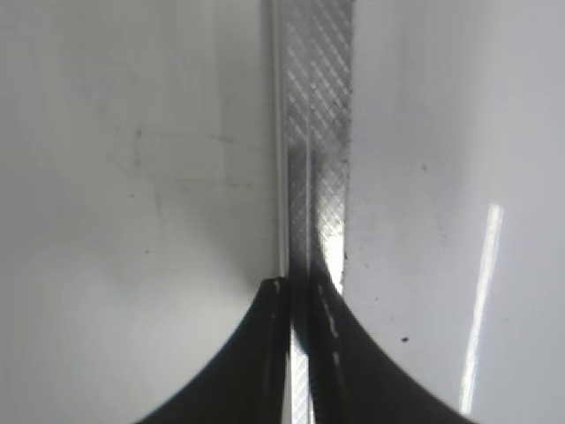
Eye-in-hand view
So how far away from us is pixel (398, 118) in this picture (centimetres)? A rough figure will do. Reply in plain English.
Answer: Pixel (398, 118) appears at a camera distance of 12 cm.
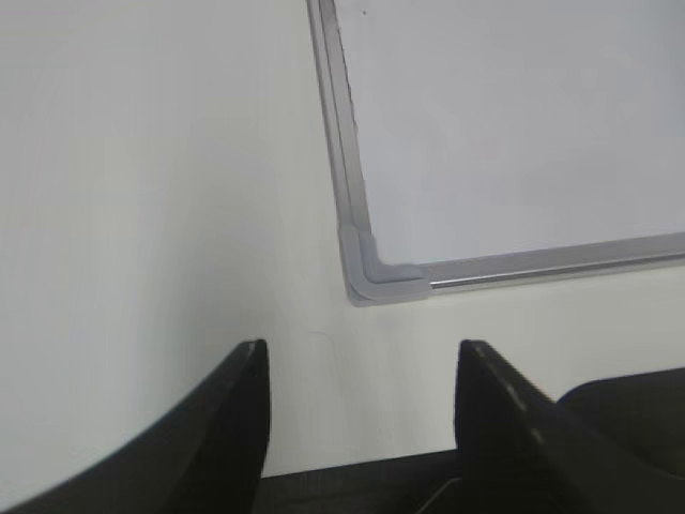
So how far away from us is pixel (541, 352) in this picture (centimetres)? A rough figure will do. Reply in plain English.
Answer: Pixel (541, 352) appears at a camera distance of 31 cm.
